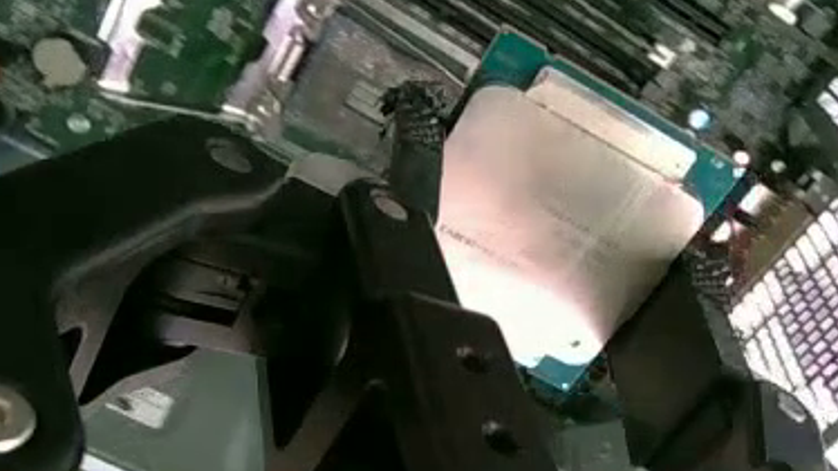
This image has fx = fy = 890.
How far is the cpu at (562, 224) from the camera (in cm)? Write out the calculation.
True span ≈ 4.2 cm
Endpoints: (445, 153), (658, 282)
Apparent span = √((658 - 445)² + (282 - 153)²) = 249 px
Distance = focal length · true span / apparent span = 890 · 4.2 / 249 = 15.0 cm
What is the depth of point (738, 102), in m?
0.353
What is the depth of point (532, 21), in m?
0.337
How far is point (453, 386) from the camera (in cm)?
8.2
